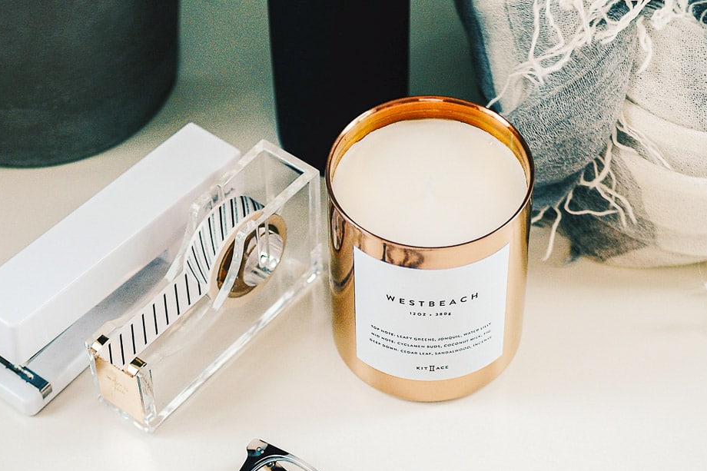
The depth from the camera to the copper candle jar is 81.4 centimetres.
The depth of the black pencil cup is 89.3 centimetres.
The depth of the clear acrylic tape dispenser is 89.6 centimetres.
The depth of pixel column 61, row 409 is 90.0 centimetres.
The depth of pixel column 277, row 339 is 92.2 centimetres.
